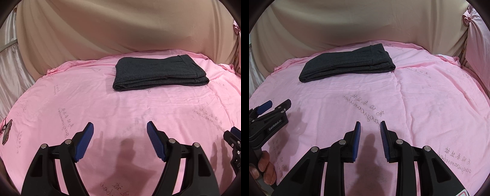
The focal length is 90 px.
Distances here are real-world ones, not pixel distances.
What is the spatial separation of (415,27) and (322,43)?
19.38 inches

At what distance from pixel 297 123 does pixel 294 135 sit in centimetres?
3.1

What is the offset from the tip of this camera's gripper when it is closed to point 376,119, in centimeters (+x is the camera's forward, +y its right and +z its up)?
(3.5, 1.1, 0.3)

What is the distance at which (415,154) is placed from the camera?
68 mm

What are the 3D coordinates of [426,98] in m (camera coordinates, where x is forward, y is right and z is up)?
(0.194, 0.135, 0.007)

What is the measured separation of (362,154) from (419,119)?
11.8 cm

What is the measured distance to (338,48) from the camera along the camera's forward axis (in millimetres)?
444

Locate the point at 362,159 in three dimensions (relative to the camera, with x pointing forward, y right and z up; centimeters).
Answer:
(11.7, -1.1, -8.4)

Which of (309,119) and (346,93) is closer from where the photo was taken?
(309,119)

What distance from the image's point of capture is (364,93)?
0.217 meters

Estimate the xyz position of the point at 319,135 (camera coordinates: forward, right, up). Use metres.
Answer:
(0.143, -0.092, -0.063)

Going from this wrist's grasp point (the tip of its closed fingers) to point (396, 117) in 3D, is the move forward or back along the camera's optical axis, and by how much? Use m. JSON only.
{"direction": "forward", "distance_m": 0.036}

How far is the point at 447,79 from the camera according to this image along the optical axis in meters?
0.248

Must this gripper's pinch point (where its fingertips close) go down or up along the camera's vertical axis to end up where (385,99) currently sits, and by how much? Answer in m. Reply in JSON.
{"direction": "up", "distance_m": 0.039}

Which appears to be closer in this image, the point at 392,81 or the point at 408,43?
the point at 392,81

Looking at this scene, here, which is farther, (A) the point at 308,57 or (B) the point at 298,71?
(A) the point at 308,57

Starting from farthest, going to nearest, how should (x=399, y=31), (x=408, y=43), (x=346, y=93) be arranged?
(x=408, y=43)
(x=399, y=31)
(x=346, y=93)

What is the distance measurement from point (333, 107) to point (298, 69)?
0.434 meters

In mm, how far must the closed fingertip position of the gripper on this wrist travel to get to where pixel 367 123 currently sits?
30

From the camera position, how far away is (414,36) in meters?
0.365

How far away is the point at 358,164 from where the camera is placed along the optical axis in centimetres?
11.0

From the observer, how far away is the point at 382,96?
20.5 centimetres

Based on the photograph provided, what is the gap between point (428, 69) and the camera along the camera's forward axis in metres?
0.293

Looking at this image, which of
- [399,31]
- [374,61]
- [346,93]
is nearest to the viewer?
[346,93]

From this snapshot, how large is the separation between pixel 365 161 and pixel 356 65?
0.244 metres

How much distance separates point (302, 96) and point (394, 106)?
25.3 centimetres

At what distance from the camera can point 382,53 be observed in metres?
0.289
